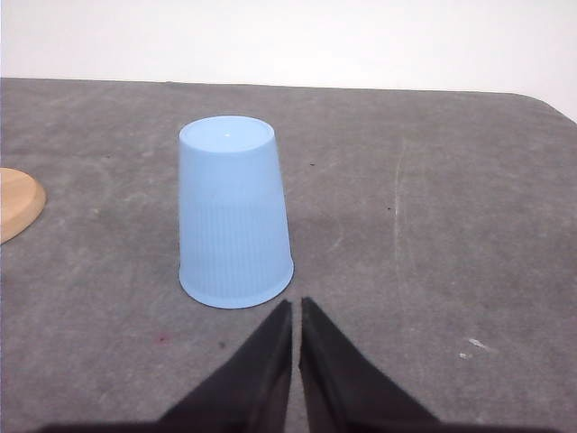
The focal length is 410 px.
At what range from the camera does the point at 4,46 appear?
2.190 feet

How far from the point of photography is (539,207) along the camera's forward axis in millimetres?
388

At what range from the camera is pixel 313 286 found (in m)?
0.292

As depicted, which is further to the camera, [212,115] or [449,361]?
[212,115]

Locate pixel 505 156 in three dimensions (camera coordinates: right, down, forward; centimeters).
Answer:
(24.6, -6.9, 48.3)

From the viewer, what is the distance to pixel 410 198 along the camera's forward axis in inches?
15.66

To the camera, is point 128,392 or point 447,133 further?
point 447,133

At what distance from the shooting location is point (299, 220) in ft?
1.180

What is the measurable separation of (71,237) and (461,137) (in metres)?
0.455

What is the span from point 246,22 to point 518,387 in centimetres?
60.8

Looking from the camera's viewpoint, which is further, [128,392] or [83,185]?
[83,185]

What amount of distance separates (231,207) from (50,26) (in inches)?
24.37

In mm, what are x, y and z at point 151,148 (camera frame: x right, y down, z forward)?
(-168, -78, 475)

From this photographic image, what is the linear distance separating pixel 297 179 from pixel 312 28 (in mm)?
337

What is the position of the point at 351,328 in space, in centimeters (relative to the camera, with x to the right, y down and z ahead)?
(3.5, 7.2, 26.1)

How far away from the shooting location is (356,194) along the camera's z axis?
400 mm

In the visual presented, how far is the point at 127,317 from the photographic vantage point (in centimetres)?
26.3

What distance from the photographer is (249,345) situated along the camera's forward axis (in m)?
0.095

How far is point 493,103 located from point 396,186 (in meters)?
0.343

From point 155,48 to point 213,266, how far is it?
1.763 feet

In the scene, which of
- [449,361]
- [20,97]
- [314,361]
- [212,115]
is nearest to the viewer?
[314,361]

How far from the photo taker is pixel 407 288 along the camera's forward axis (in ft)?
0.959

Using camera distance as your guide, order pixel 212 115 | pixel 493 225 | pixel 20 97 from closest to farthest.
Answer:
1. pixel 493 225
2. pixel 212 115
3. pixel 20 97
